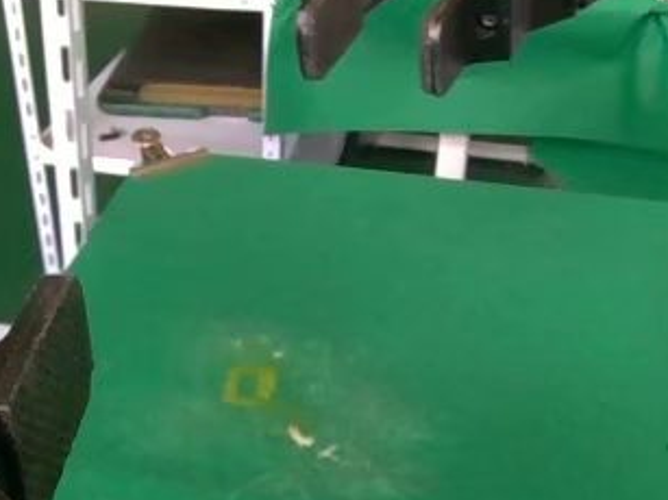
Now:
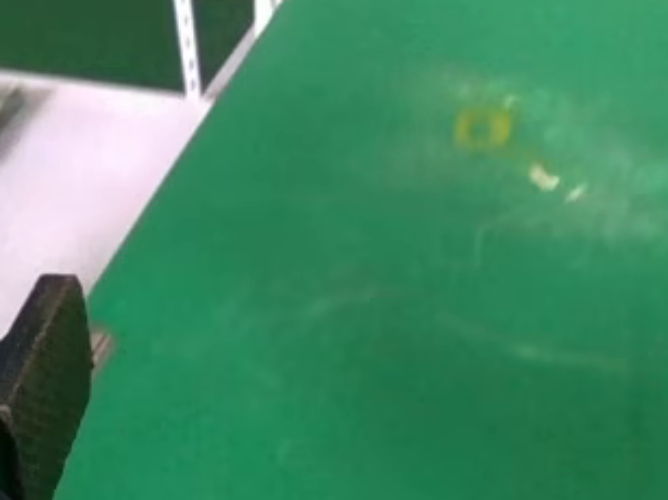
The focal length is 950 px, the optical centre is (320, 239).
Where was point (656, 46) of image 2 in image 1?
[418, 291]
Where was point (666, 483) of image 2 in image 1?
out of view
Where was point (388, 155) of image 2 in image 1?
[159, 417]
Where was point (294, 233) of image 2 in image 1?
out of view
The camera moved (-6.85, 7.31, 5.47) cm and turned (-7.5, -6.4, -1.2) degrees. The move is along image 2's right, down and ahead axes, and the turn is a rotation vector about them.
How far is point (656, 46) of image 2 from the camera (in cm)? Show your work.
In image 1: (418, 291)
Lens distortion: small
Corrected for the turn = (418, 291) rotated by (7.5, 6.4, 1.2) degrees = (527, 169)
Disparity in x = 527 - 656 = -129 px
Pixels from centre = 527 - 320 = 207 px
Depth = (focal length * move right - pixels from centre * move ahead) / disparity = (950 * (-6.85) - 207 * 5.47) / (-129) = (-6507.5 - 1132.29) / (-129) = -7639.79 / (-129) = 59.2 cm
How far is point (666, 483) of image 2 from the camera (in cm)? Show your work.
In image 1: out of view, so can't triangulate
Depth by eye: about 35.6 cm
